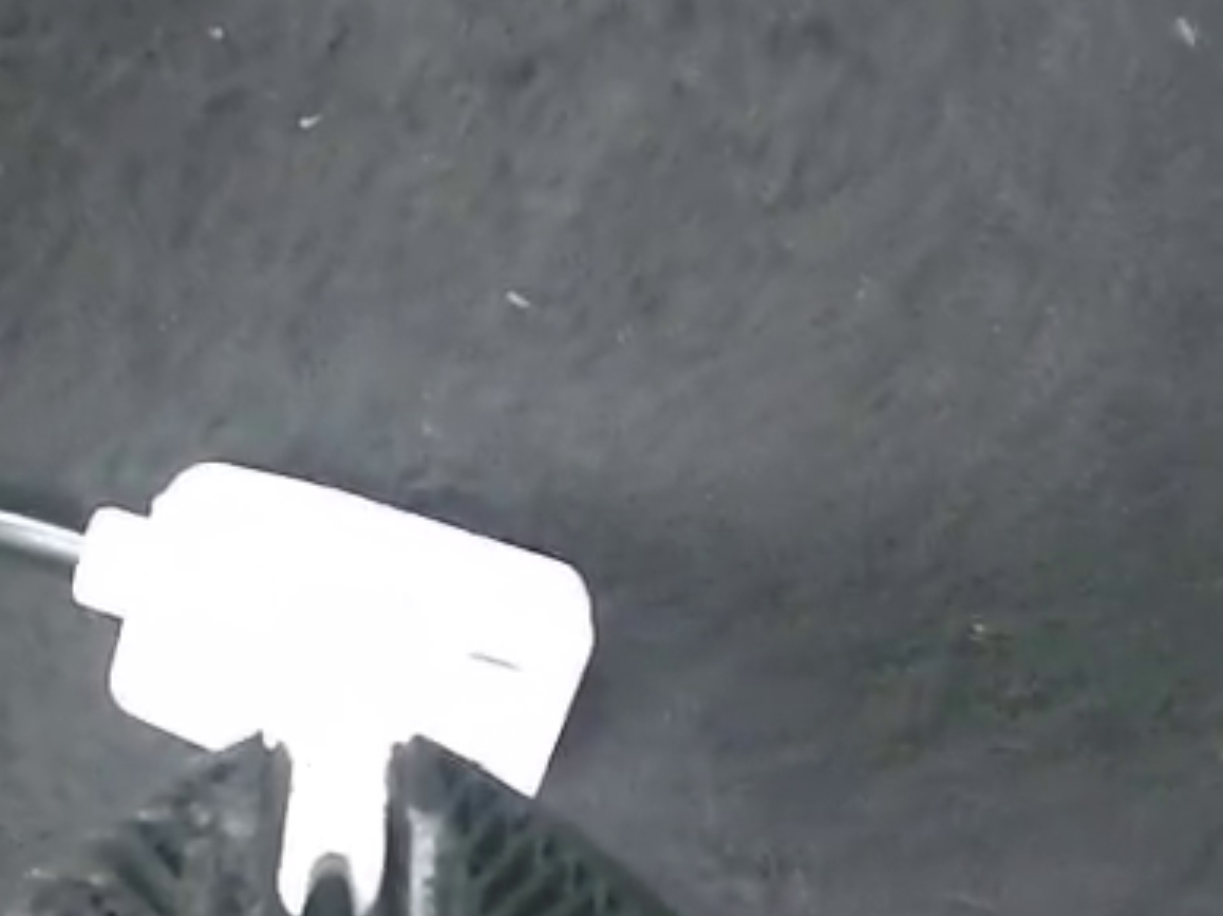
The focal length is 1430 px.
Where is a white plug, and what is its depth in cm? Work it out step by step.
Position in the image: (331, 622)
Edge pixels: (123, 639), (542, 774)
Apparent span = √((542 - 123)² + (774 - 639)²) = 440 px
Real span ≈ 4.9 cm
Depth = focal length × real span / apparent span = 1430 × 4.9 / 440 = 15.9 cm
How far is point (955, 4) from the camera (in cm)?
14.5
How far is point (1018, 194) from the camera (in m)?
0.151
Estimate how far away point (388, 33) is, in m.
0.146
